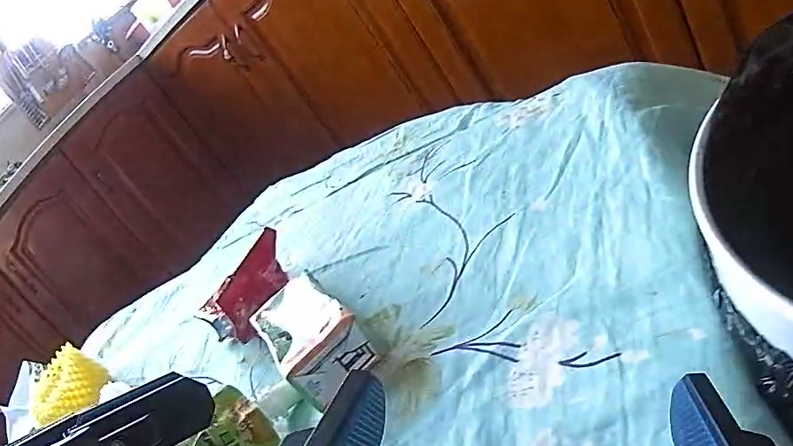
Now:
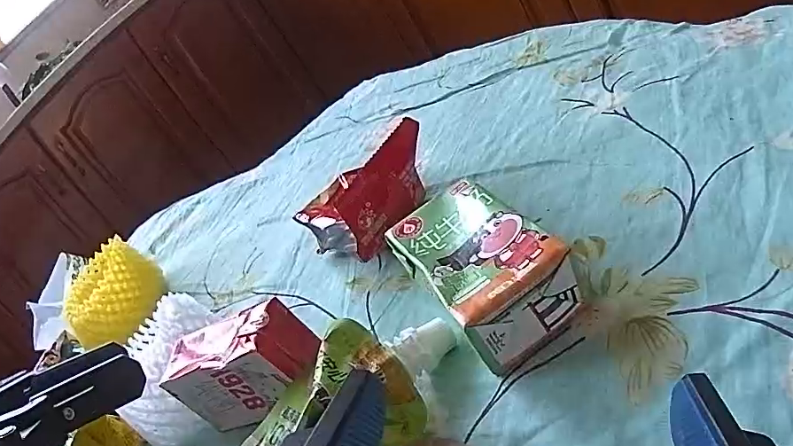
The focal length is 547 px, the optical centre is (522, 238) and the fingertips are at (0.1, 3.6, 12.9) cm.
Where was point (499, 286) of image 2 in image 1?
[308, 348]
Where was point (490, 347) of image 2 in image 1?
[311, 392]
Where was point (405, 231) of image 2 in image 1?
[261, 316]
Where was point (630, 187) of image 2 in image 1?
[424, 261]
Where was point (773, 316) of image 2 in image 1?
[497, 347]
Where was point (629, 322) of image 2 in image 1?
[405, 364]
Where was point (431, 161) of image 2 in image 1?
[298, 258]
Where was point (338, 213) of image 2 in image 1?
[221, 308]
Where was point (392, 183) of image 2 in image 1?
[259, 280]
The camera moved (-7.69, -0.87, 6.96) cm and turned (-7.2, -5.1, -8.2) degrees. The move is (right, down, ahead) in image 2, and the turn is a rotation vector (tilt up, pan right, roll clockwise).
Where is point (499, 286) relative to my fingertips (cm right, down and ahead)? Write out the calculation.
Match in image 1: (308, 348)
Lens distortion: too large to triangulate
Estimated depth ~ 18.8 cm
Right of the camera = (x - centre x) * depth / focal length = (499 - 522) * 18.8 / 547 = -0.8 cm
Down from the camera = (y - centre y) * depth / focal length = (286 - 238) * 18.8 / 547 = 1.6 cm
From the fingertips = (right, down, depth) - fingertips = (-0.8, 1.6, 18.8) - (0.1, 3.6, 12.9) = (-0.9, -2.0, 5.9) cm
Between the fingers? no
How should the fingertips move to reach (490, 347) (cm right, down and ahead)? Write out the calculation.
Match in image 1: (311, 392)
Lens distortion: too large to triangulate
Estimated depth ~ 19.0 cm
Right of the camera = (x - centre x) * depth / focal length = (490 - 522) * 19.0 / 547 = -1.1 cm
Down from the camera = (y - centre y) * depth / focal length = (347 - 238) * 19.0 / 547 = 3.8 cm
From the fingertips = (right, down, depth) - fingertips = (-1.1, 3.8, 19.0) - (0.1, 3.6, 12.9) = (-1.2, 0.2, 6.1) cm
Between the fingers? no
